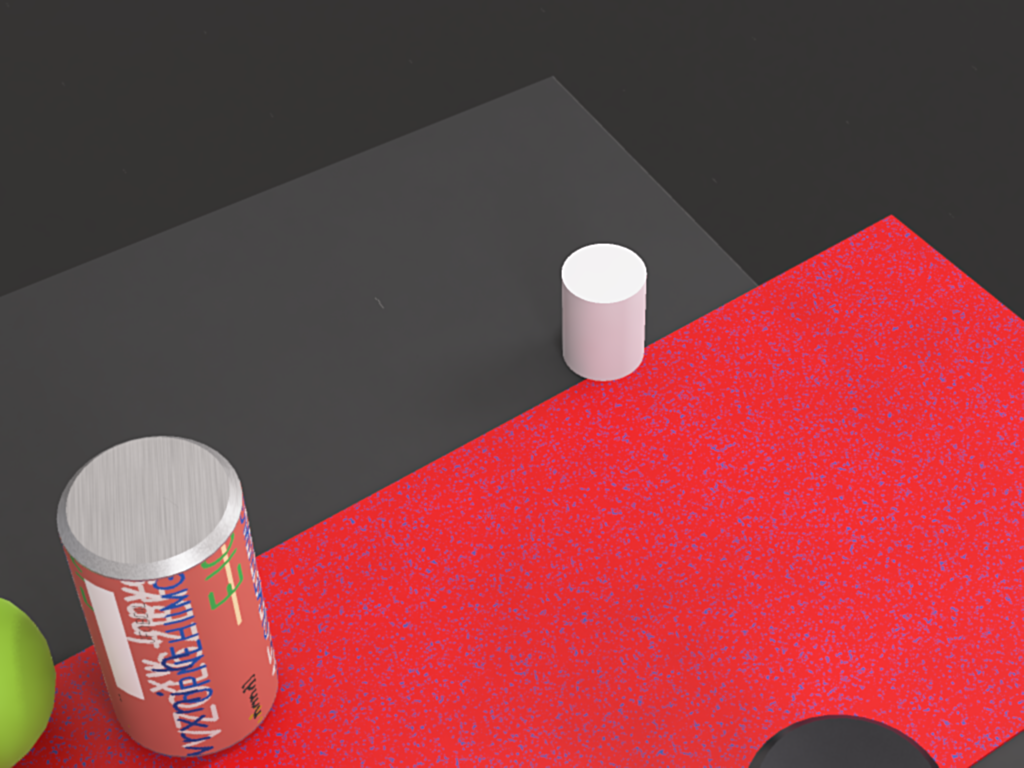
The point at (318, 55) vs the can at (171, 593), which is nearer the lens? the can at (171, 593)
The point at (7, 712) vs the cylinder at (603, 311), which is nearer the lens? the point at (7, 712)
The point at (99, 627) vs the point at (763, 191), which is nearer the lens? the point at (99, 627)
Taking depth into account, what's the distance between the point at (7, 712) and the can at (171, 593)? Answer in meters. 0.091 metres
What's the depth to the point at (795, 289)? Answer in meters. 0.942 metres
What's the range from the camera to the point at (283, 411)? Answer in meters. 0.900 metres
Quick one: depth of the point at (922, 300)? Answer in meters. 0.934 metres
